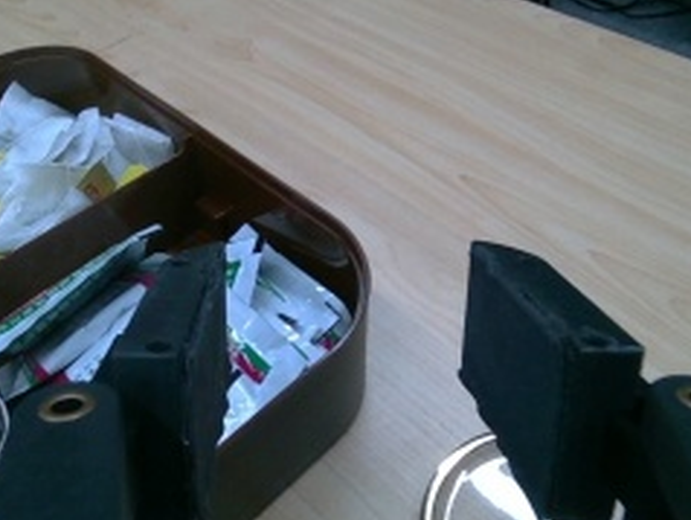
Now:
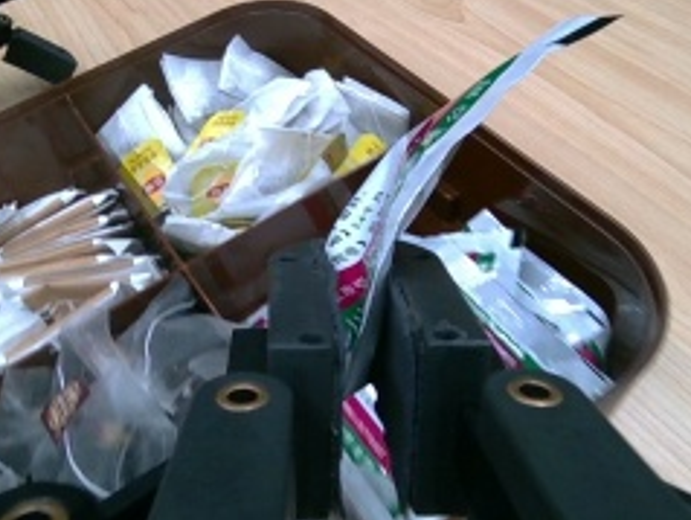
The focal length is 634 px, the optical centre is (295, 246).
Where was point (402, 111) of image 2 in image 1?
[164, 140]
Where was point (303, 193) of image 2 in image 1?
[57, 221]
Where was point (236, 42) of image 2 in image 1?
[13, 88]
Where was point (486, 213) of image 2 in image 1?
[246, 227]
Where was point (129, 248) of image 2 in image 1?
out of view
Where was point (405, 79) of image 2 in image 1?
[163, 111]
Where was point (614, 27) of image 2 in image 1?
[383, 57]
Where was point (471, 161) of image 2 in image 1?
[228, 182]
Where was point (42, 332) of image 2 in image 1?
out of view
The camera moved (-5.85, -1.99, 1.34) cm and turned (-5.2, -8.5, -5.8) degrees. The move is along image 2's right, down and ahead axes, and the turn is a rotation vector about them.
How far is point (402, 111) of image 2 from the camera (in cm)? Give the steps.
In image 1: (164, 140)
Lens distortion: small
Corrected for the turn = (164, 140) rotated by (5.2, 8.5, 5.8) degrees = (272, 74)
Shift in x = 272 - 402 = -130 px
Pixels from centre = 272 - 295 = -23 px
Depth = (focal length * move right - pixels from centre * move ahead) / shift = (634 * (-5.85) - (-23) * 1.34) / (-130) = (-3708.9 - (-30.82)) / (-130) = -3678.08 / (-130) = 28.3 cm
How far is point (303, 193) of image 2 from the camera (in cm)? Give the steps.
In image 1: (57, 221)
Lens distortion: small
Corrected for the turn = (57, 221) rotated by (5.2, 8.5, 5.8) degrees = (164, 147)
Shift in x = 164 - 303 = -139 px
Pixels from centre = 164 - 295 = -131 px
Depth = (focal length * move right - pixels from centre * move ahead) / shift = (634 * (-5.85) - (-131) * 1.34) / (-139) = (-3708.9 - (-175.54)) / (-139) = -3533.36 / (-139) = 25.4 cm
